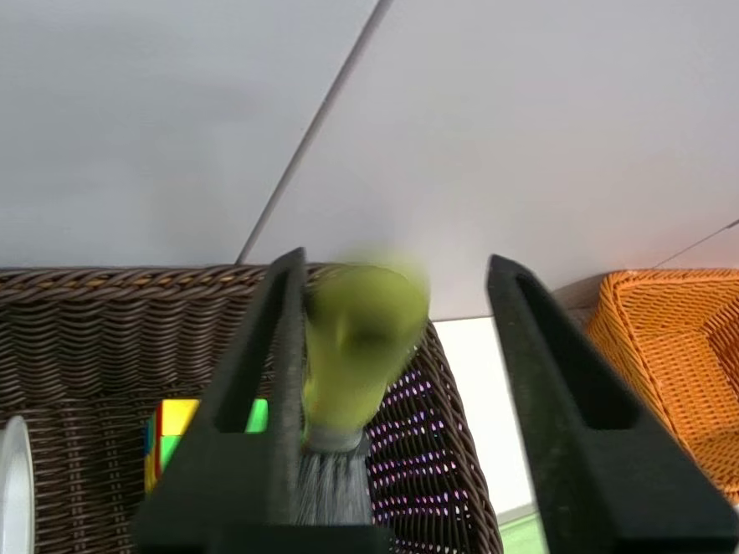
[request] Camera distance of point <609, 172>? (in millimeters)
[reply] 305 mm
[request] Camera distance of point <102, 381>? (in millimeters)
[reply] 302 mm
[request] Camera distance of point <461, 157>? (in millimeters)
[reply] 250 mm
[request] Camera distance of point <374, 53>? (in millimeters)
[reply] 179 mm
